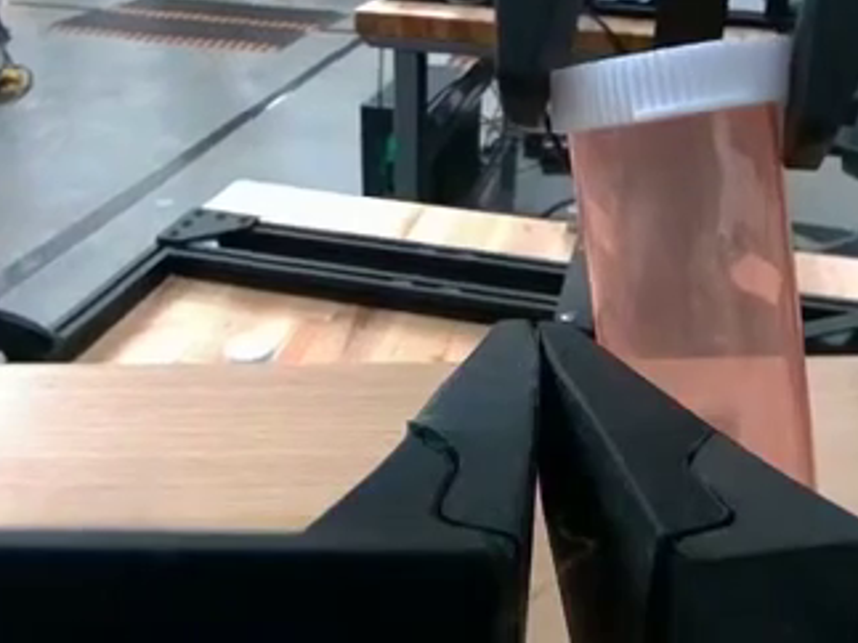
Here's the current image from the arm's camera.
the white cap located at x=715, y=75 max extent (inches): 1.4
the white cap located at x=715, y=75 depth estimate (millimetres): 131
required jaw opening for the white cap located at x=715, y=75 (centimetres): 1.0
